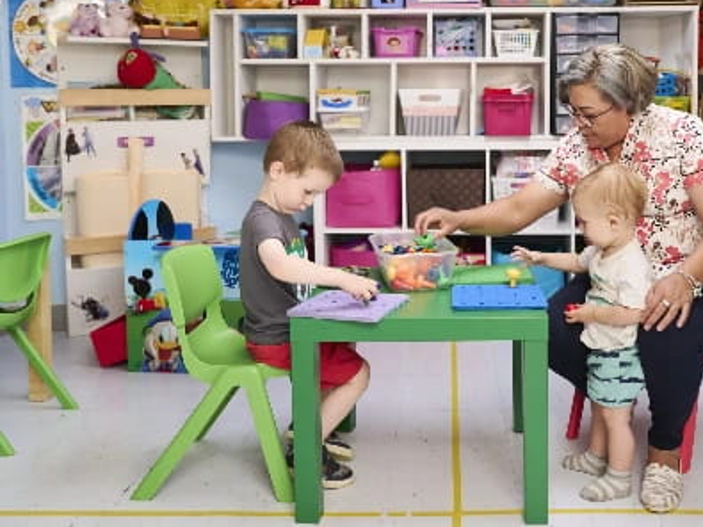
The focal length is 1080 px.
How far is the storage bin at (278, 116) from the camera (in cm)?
484.0
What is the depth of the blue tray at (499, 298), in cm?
249.4
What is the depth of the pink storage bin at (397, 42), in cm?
489.1
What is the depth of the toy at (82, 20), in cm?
466.4
